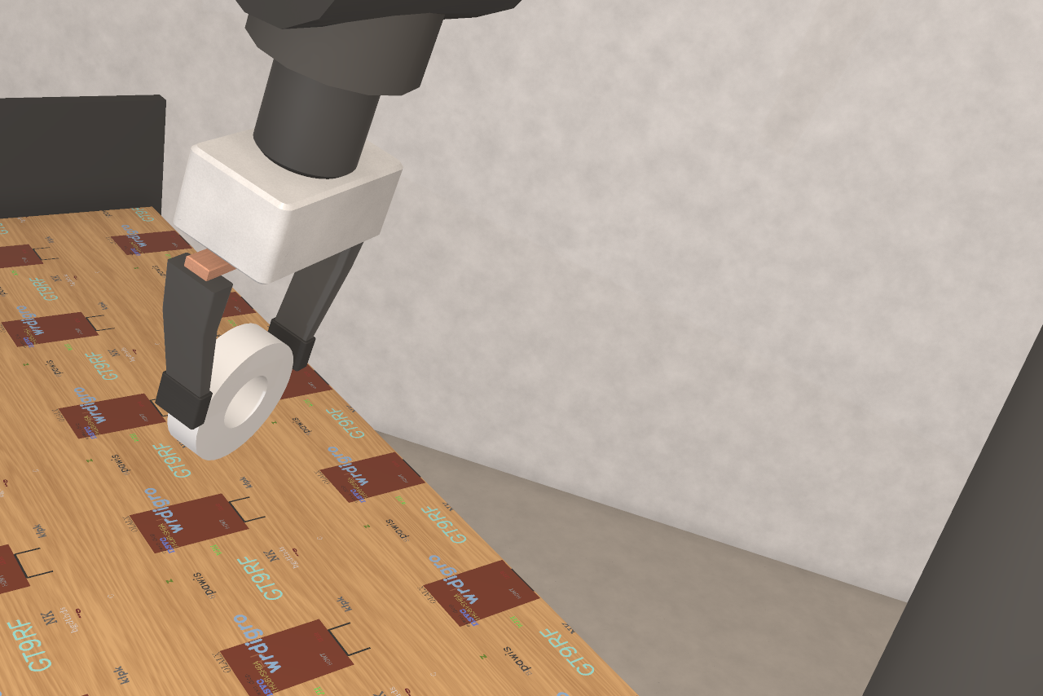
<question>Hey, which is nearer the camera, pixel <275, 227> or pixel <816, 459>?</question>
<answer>pixel <275, 227></answer>
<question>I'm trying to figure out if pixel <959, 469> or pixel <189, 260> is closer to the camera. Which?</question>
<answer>pixel <189, 260></answer>
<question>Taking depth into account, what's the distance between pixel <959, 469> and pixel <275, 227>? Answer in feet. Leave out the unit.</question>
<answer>7.1</answer>
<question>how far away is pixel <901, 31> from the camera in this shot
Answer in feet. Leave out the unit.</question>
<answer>6.9</answer>
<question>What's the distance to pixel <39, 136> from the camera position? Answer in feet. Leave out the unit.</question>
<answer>4.3</answer>
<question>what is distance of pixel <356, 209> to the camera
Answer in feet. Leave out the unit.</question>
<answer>1.8</answer>
